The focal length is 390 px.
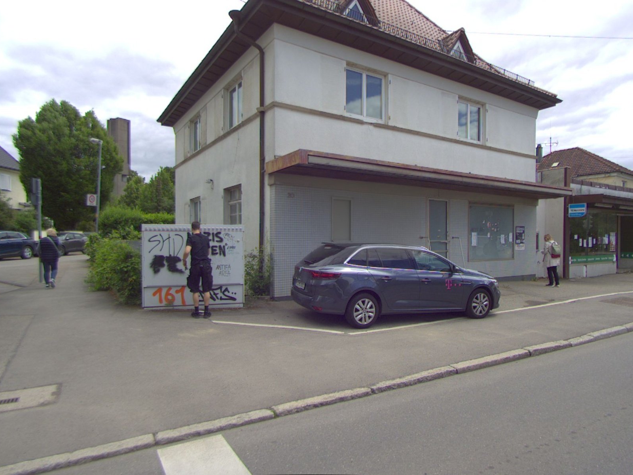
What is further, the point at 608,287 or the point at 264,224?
the point at 608,287

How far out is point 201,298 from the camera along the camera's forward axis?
724 centimetres

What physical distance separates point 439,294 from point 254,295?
13.4 feet

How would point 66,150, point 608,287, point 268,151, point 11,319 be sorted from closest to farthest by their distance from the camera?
point 11,319
point 268,151
point 608,287
point 66,150

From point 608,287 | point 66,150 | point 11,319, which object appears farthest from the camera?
point 66,150

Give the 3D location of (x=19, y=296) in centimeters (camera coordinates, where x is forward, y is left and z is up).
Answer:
(928, 711, -135)

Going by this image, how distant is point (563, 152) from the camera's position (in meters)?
40.3

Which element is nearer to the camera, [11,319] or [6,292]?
[11,319]

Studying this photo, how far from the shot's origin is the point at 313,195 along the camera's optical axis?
9542 mm

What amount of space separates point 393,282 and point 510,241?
893cm

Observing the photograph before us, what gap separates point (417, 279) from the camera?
7321 millimetres

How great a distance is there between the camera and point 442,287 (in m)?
7.65

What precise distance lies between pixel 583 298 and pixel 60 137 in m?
34.8

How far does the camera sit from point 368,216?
10477mm

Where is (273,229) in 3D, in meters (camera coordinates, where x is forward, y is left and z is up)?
(8.97, 0.98, 0.18)

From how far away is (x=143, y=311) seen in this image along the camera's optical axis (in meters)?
7.55

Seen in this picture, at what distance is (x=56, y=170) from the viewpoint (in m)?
29.2

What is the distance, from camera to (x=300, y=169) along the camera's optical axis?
28.5 feet

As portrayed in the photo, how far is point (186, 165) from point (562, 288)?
539 inches

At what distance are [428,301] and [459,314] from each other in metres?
1.17

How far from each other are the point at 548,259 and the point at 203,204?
468 inches

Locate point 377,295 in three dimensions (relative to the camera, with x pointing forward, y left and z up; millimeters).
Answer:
(7133, -1107, -1019)

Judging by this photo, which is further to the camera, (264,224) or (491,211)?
(491,211)
